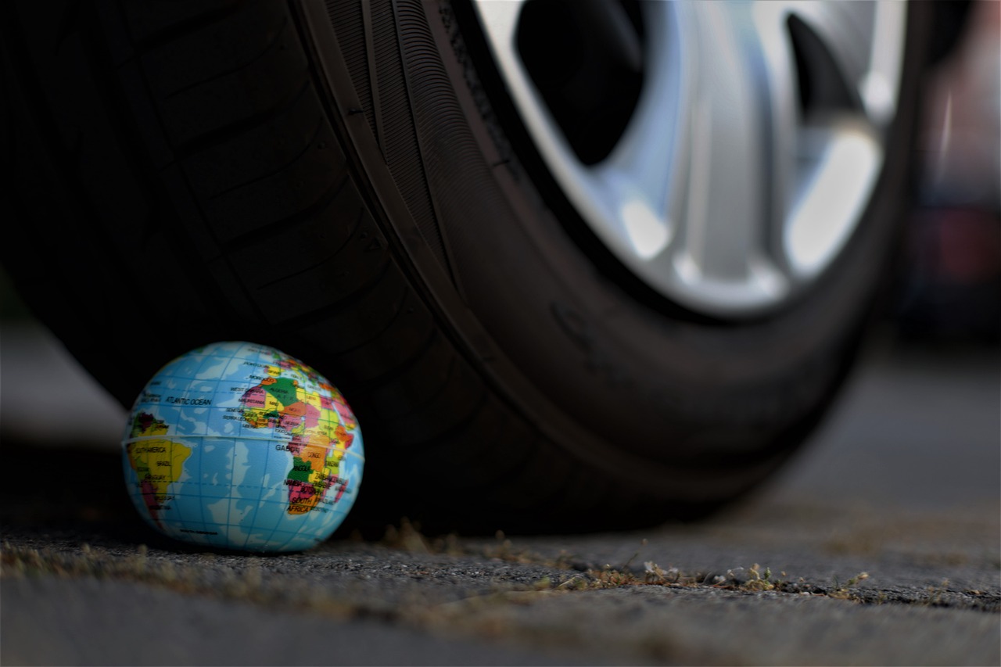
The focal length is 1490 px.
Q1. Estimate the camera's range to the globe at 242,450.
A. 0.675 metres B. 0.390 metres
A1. B

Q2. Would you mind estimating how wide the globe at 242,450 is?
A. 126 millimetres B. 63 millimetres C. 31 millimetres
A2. B

